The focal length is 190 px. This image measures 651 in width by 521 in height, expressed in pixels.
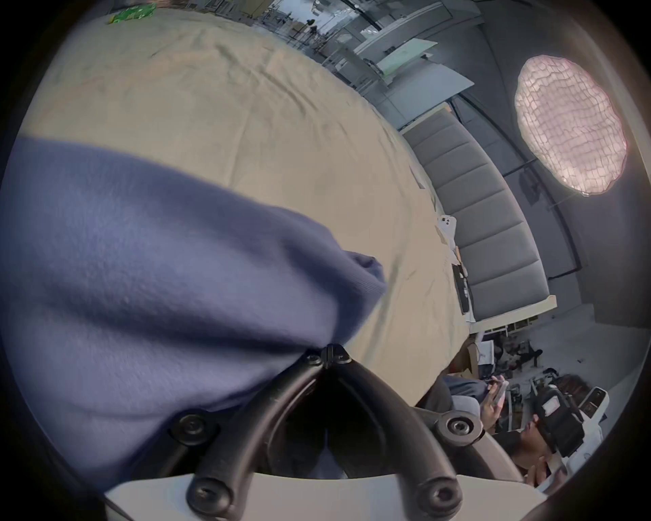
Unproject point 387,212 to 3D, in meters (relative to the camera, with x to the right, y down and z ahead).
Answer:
(0.091, -0.072, 0.273)

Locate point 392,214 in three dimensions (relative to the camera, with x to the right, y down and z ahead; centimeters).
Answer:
(10.5, -7.3, 28.6)

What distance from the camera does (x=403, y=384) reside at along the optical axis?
17.1cm

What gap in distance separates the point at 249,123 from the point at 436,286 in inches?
15.14

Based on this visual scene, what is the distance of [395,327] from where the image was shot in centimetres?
18.7

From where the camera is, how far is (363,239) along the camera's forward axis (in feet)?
0.647

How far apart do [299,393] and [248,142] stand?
0.569 feet

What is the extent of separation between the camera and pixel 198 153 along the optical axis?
97mm

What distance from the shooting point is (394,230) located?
26.8cm

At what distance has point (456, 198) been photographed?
720 millimetres

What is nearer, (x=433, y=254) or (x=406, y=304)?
(x=406, y=304)

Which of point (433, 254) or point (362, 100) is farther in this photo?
point (362, 100)

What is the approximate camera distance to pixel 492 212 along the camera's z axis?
0.590 metres

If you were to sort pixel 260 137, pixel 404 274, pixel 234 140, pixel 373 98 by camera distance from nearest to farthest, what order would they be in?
pixel 234 140 → pixel 260 137 → pixel 404 274 → pixel 373 98

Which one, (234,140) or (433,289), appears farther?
(433,289)

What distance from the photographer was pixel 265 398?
61 mm

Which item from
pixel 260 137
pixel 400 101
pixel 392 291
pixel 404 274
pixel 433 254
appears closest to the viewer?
pixel 260 137

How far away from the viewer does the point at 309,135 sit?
0.201m

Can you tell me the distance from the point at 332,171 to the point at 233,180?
125mm

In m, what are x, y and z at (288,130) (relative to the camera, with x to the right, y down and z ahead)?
(-0.041, -0.141, 0.175)

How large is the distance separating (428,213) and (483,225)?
14.13 inches

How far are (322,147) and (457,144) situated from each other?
943 millimetres

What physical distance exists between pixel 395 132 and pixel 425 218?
679 mm
